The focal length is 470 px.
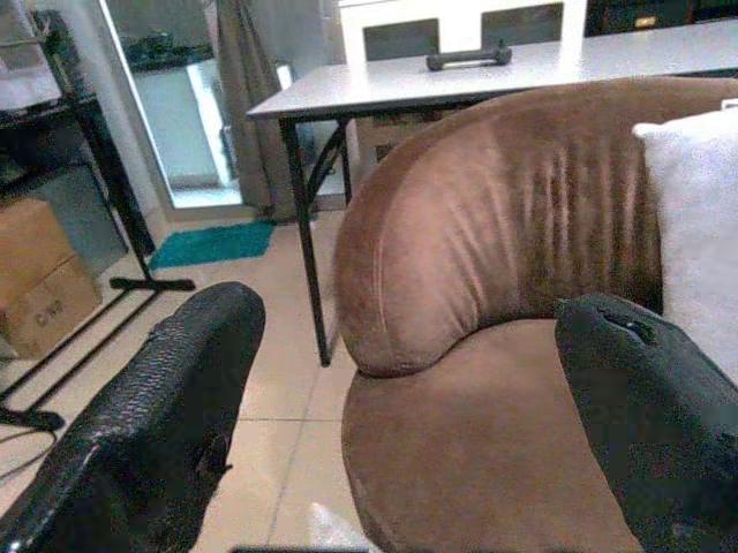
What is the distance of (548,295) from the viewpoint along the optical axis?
0.78 m

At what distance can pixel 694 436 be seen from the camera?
6.2 cm

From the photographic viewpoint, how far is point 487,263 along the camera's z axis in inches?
29.68

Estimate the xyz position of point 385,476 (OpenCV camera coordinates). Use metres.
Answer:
(0.016, 0.243, 0.574)

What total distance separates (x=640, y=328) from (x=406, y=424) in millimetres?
578

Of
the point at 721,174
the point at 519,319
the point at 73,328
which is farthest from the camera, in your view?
the point at 73,328

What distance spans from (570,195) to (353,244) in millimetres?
353

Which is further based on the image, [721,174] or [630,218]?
[630,218]

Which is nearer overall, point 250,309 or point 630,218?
point 250,309

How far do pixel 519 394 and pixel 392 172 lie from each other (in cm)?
37.1

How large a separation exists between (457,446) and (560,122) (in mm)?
523

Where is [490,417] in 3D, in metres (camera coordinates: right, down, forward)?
(0.150, 0.180, 0.602)

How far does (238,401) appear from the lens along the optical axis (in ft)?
0.29

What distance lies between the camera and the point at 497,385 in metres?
0.66

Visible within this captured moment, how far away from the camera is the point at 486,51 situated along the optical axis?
43.69 inches

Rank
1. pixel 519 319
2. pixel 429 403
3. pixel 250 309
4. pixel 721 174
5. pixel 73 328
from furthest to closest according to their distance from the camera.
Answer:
1. pixel 73 328
2. pixel 519 319
3. pixel 429 403
4. pixel 721 174
5. pixel 250 309

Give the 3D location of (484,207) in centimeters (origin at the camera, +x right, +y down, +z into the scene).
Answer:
(17.6, -10.8, 74.1)

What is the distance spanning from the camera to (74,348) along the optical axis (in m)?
1.52

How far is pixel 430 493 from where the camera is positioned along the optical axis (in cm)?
53.3

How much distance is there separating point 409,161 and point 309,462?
2.287 ft

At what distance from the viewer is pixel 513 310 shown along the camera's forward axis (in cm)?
80.2

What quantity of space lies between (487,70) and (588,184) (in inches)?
18.31

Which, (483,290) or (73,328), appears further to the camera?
(73,328)
